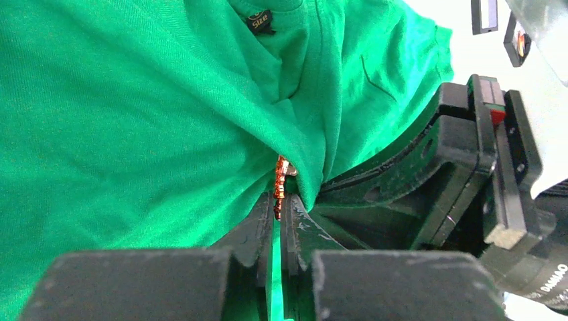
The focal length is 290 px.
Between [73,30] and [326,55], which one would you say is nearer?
[73,30]

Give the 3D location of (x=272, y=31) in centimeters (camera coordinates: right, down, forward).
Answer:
(-0.8, -8.3, 18.0)

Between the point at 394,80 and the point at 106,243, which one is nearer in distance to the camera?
the point at 106,243

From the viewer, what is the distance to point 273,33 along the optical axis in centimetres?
18.1

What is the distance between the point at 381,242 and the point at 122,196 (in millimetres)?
124

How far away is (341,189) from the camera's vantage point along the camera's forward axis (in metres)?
0.147

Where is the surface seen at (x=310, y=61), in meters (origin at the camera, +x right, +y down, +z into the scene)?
(0.016, -0.065, 0.184)

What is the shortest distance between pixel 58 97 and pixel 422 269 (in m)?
0.149

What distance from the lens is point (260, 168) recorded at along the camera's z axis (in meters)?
0.159

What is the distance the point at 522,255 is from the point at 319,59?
14.2 cm

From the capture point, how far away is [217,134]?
5.84 inches

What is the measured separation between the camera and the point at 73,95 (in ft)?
0.405

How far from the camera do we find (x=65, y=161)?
124 millimetres

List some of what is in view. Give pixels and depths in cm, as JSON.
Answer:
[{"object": "thin orange-red brooch", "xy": [280, 182], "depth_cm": 13.5}, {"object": "shirt", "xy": [134, 121], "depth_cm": 13.3}]

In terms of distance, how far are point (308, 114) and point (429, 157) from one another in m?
0.094

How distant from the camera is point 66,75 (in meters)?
0.121

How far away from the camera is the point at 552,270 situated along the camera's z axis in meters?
0.097

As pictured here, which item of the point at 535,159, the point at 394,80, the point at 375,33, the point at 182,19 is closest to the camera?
the point at 535,159
